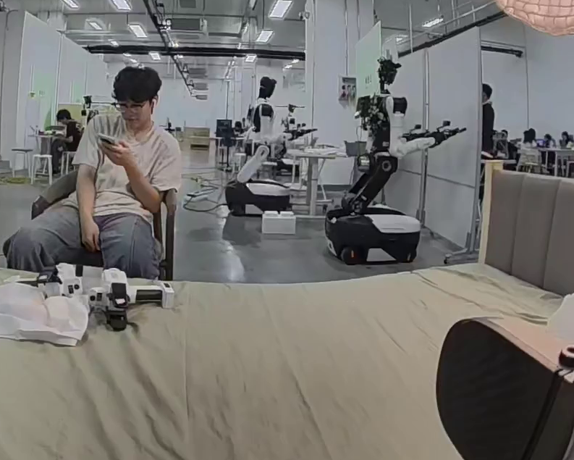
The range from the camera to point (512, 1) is 136.1 cm.
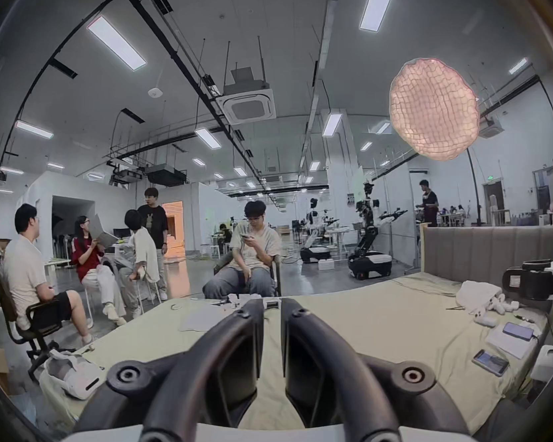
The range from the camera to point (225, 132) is 463.0 cm.
